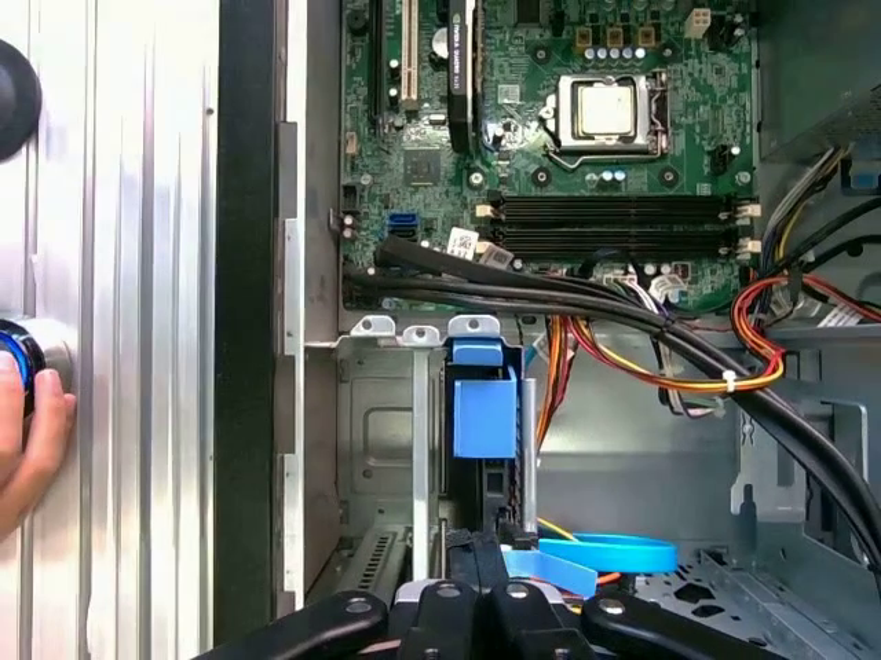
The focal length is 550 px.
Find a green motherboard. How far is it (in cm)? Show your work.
Location: (402, 168)
Edges: (343, 134), (752, 134)
Size in the image = 752 - 343 = 409 px
Physical size ≈ 24.4 cm
Depth = focal length · physical size / size in the image = 550 · 24.4 / 409 = 32.8 cm
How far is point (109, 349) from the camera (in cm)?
34.9
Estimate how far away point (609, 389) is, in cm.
33.7
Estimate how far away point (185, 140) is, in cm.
35.1
